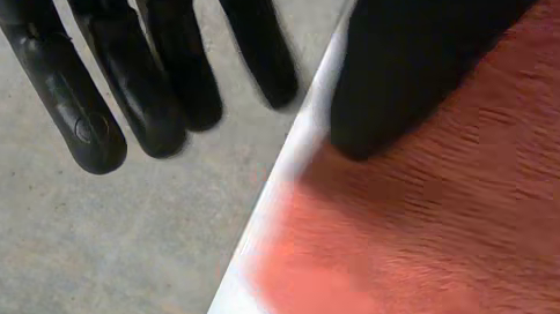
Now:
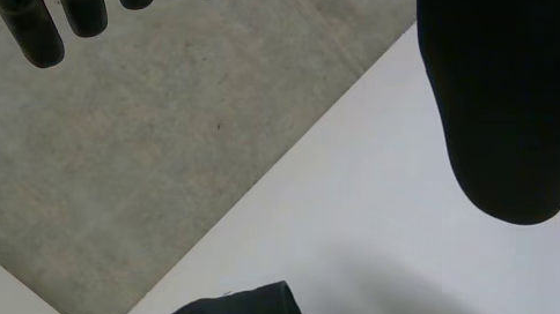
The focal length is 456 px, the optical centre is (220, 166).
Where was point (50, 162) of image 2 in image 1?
[32, 202]
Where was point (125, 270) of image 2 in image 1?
[171, 295]
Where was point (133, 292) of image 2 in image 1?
out of view
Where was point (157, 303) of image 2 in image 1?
out of view
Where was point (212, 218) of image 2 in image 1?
[250, 197]
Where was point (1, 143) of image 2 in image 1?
out of view
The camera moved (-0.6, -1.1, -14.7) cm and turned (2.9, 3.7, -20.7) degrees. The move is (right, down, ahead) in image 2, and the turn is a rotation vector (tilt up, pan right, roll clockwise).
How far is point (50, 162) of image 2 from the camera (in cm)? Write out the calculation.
Same point in image 1: (32, 202)
Lens distortion: small
Corrected for the turn = (32, 202) rotated by (-2.9, -3.7, 20.7) degrees = (-8, 150)
Disparity in x = -8 − 50 = -58 px
Pixels from centre = -8 − 220 = -228 px
Depth = (focal length × move right − pixels from centre × move ahead) / disparity = (456 × (-0.6) − (-228) × (-14.7)) / (-58) = (-273.6 − 3351.6) / (-58) = -3625.2 / (-58) = 62.5 cm
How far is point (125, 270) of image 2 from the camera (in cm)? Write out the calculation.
Same point in image 1: (171, 295)
Lens distortion: small
Corrected for the turn = (171, 295) rotated by (-2.9, -3.7, 20.7) degrees = (93, 290)
Disparity in x = 93 − 125 = -32 px
Pixels from centre = 93 − 220 = -127 px
Depth = (focal length × move right − pixels from centre × move ahead) / disparity = (456 × (-0.6) − (-127) × (-14.7)) / (-32) = (-273.6 − 1866.9) / (-32) = -2140.5 / (-32) = 66.9 cm
